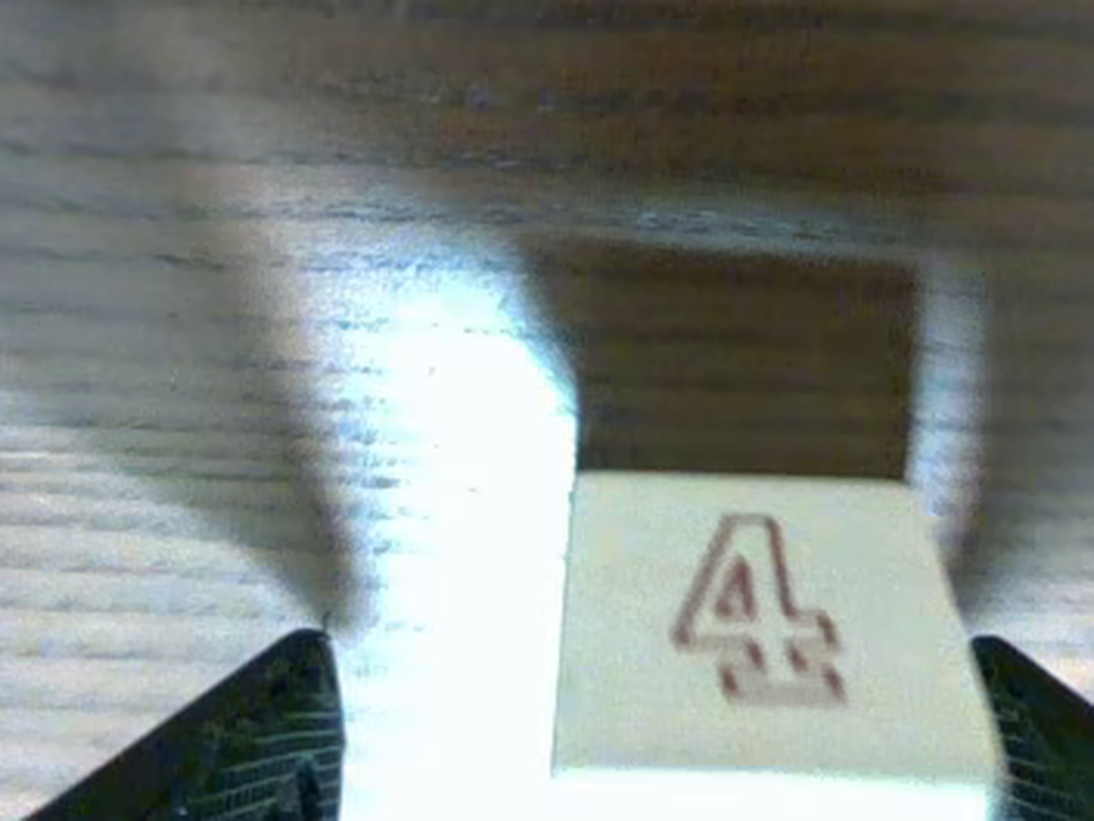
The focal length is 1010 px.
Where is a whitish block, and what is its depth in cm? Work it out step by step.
Location: (778, 760)
Opposite edges: (562, 677), (981, 689)
Size in pixels = √((981 − 562)² + (689 − 677)²) = 419 px
True size ≈ 2.9 cm
Distance from the camera = focal length × true size / size in pixels = 1010 × 2.9 / 419 = 7.0 cm
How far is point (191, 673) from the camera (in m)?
0.104
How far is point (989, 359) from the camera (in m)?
0.083
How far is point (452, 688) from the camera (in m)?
0.105
